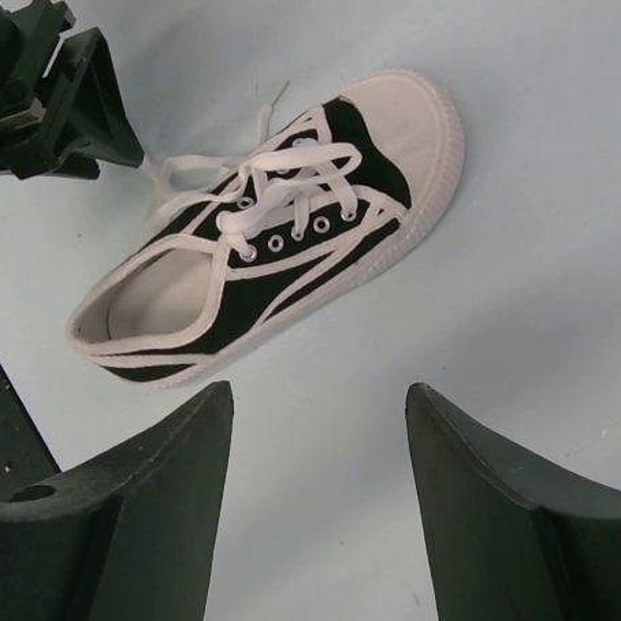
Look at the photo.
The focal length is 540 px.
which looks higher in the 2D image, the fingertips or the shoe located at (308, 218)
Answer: the shoe located at (308, 218)
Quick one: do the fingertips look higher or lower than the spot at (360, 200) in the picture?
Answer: lower
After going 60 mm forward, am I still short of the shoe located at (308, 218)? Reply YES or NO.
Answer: YES
